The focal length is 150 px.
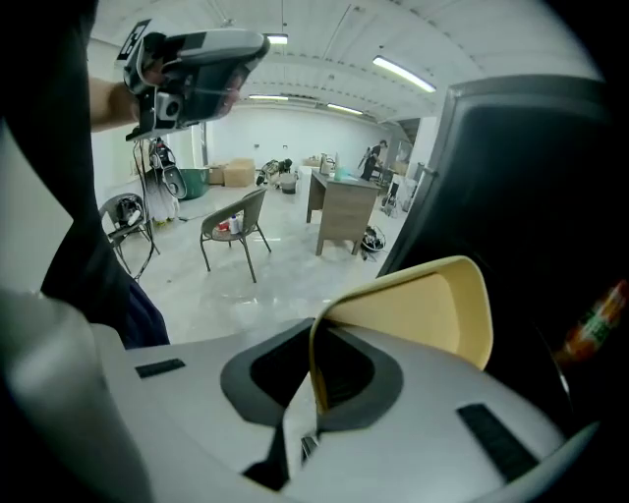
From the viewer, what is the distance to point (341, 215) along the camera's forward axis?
1274 millimetres

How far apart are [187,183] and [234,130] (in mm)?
3489

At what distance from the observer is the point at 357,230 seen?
139.6cm

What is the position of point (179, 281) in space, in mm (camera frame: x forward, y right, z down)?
(1015, -1197, 287)

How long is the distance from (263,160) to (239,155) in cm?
98.0

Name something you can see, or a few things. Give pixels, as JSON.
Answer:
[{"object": "dark fridge wall", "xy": [510, 196]}, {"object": "container", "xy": [423, 310]}, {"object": "bottle label", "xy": [594, 318]}]

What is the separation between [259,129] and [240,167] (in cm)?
254.3

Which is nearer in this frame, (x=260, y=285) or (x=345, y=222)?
(x=260, y=285)

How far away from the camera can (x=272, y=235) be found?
1763mm

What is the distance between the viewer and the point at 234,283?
3.672 ft

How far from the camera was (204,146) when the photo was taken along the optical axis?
3.369 meters

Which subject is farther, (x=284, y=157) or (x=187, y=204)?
(x=284, y=157)

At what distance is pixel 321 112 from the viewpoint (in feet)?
13.613

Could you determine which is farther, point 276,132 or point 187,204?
point 276,132

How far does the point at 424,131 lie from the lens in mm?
2786

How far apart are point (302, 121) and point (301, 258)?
213.65 inches

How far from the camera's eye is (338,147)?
494.0cm

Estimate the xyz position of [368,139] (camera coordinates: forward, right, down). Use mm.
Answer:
(4729, 1963, -4167)
